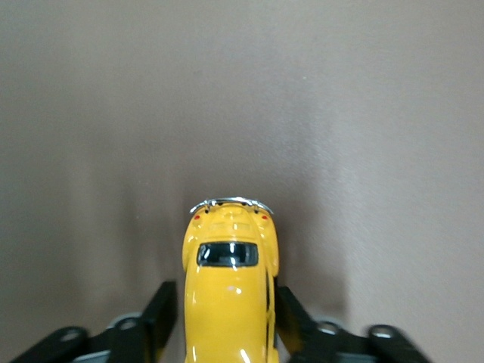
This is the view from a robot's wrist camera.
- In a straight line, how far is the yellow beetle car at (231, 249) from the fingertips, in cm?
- I'd put it at 5.0 cm.
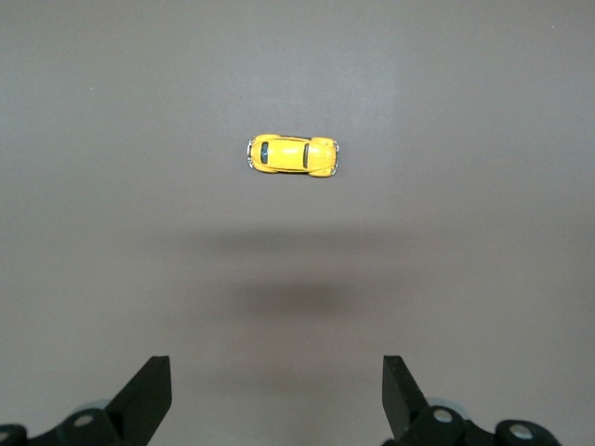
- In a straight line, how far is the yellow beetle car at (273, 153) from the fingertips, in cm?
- I'd put it at 30.7 cm.
